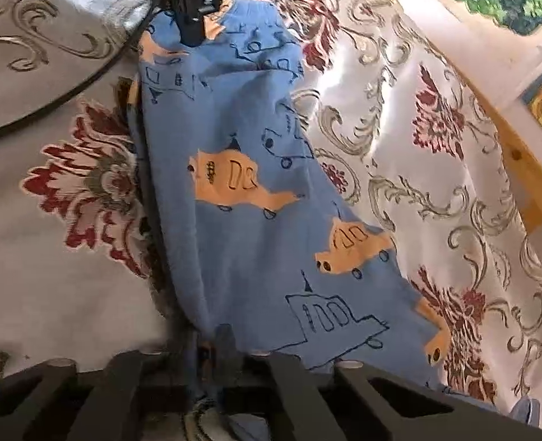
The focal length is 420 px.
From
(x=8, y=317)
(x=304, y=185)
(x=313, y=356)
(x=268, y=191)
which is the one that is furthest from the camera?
(x=304, y=185)

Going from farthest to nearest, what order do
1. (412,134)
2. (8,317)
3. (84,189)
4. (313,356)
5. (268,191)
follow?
(412,134) → (268,191) → (313,356) → (84,189) → (8,317)

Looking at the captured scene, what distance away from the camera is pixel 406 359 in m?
0.225

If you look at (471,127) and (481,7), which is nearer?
(471,127)

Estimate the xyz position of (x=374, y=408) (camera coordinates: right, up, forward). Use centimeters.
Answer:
(2.0, -3.4, 7.0)

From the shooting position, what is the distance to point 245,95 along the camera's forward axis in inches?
11.15

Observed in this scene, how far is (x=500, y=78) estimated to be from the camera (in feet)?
2.435

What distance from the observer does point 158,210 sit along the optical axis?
0.595ft

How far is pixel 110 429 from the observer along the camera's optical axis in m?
0.058

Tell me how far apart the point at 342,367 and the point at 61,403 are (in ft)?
0.196

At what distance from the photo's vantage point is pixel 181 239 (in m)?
0.173

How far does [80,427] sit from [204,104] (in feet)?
0.749

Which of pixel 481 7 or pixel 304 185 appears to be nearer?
pixel 304 185

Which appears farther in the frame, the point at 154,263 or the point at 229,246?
the point at 229,246

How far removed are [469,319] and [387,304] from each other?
22.3 centimetres

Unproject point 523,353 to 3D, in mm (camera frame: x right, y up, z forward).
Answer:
(302, -149, 409)

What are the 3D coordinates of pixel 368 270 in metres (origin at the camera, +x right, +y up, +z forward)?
(0.067, -0.033, 0.278)

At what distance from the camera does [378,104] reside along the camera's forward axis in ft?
1.581

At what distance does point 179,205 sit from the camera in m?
0.182

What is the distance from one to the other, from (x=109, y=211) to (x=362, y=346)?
14.5 cm

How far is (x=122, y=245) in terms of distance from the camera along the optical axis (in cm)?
16.2

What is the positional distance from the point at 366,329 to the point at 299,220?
0.077 meters

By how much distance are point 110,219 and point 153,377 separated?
0.093m
